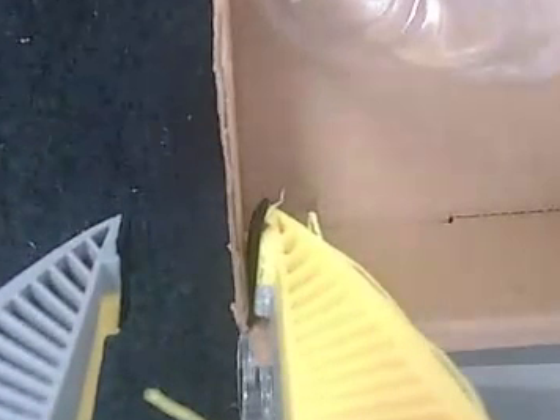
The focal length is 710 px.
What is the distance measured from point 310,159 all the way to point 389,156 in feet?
0.06

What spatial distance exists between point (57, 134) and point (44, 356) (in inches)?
3.03

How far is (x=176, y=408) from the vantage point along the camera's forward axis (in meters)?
0.18

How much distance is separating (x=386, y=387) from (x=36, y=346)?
0.155 ft

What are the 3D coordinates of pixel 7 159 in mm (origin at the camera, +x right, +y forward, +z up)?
(-64, 161, 11)

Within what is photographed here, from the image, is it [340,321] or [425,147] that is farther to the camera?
[425,147]

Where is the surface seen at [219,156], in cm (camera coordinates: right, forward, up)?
(-1.4, 16.7, 1.2)

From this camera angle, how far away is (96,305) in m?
0.11

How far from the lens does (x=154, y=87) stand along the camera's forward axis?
0.16 metres

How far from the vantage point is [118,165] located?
165 mm

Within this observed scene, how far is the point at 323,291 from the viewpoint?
114 mm

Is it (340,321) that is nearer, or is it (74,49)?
(340,321)

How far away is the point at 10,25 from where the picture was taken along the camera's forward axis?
155mm

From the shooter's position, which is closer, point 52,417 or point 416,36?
point 52,417

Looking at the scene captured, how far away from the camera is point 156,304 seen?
6.79 inches

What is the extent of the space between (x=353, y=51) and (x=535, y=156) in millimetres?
47

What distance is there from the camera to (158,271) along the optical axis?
171 millimetres

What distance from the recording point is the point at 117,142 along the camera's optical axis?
0.16 metres

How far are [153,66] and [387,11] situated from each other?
0.05m

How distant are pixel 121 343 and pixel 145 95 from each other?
6.0 cm

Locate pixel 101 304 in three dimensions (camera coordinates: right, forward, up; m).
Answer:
(-0.028, 0.113, -0.015)
